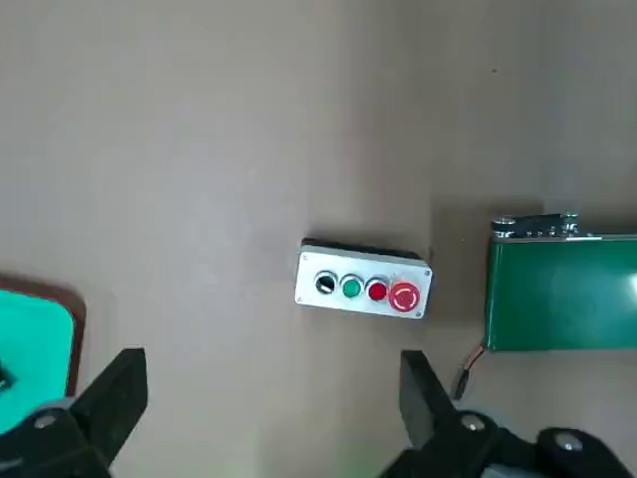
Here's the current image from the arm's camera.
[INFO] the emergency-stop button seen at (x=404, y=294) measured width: 38 mm
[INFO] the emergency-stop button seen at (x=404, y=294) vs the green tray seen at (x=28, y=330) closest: the emergency-stop button
